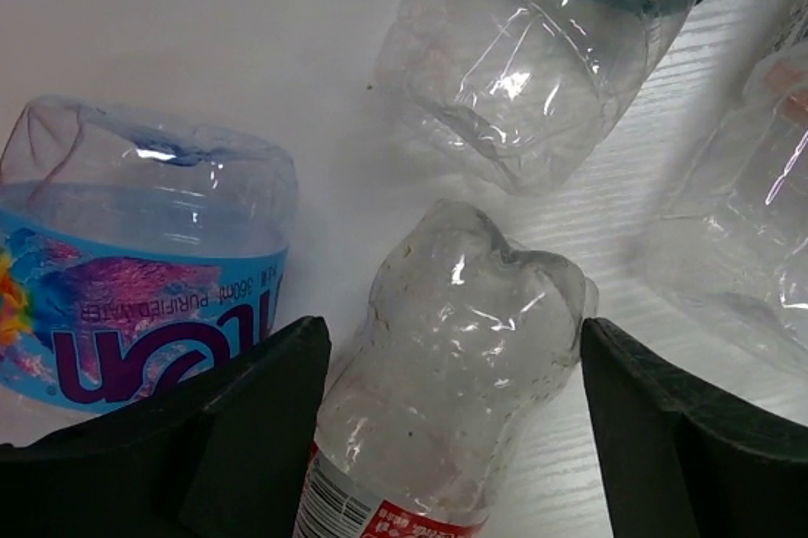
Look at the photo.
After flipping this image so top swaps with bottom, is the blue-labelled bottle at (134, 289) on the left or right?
left
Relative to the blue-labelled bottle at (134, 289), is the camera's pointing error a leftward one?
no
